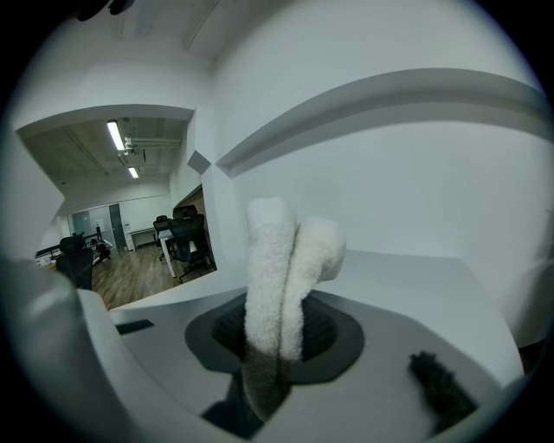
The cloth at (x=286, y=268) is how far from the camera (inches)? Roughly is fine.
Estimated at 3 inches.
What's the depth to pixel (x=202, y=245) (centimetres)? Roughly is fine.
About 186 centimetres.
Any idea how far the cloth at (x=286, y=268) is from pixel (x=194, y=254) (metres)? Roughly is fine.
approx 2.13 metres
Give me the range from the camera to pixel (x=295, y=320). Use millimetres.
Somewhere near 72 millimetres.
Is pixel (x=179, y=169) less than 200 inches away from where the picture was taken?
Yes.
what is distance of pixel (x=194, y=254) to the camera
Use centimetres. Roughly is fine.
Somewhere near 172 centimetres.
